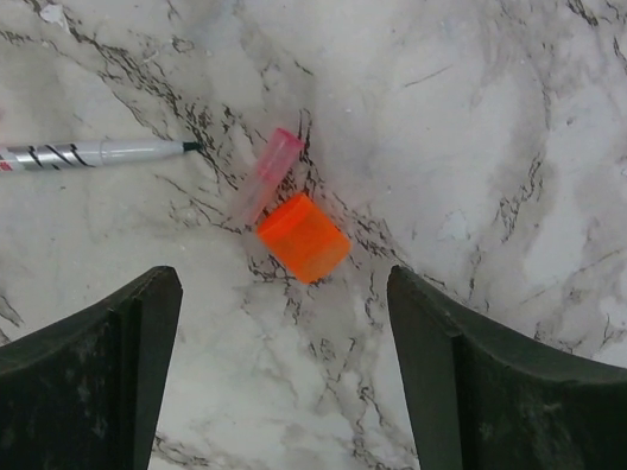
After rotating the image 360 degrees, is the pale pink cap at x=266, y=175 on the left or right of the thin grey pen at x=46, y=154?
Right.
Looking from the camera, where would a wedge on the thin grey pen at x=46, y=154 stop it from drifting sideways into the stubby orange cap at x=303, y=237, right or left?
Right.
